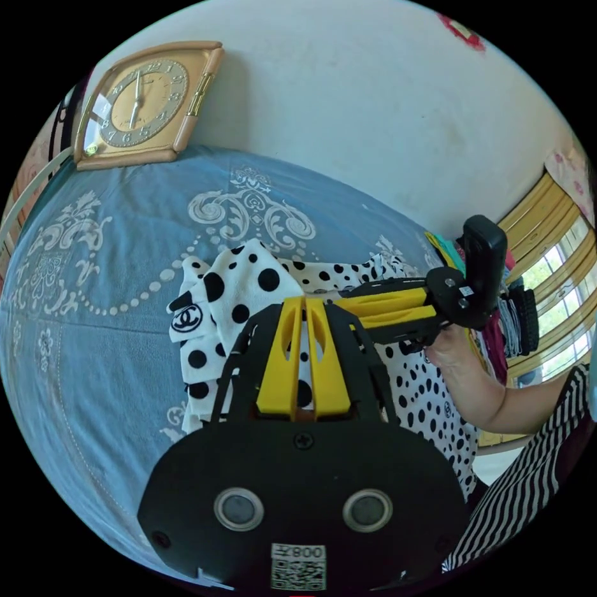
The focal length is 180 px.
Give the depth of the surface at (345, 282) relative to the camera. Use cm.
36.9cm.

Camera-to-surface at (247, 152) range? Use cm.
52.7cm.

For this image, determine the depth of the surface at (335, 187). Use cm.
63.7cm.

Which is farther from the spot the photo was taken from, the surface at (209, 205) or the surface at (413, 178)?
The surface at (413, 178).

Tell me which of the surface at (165, 287) and the surface at (317, 226) is more distant from the lens.
The surface at (317, 226).

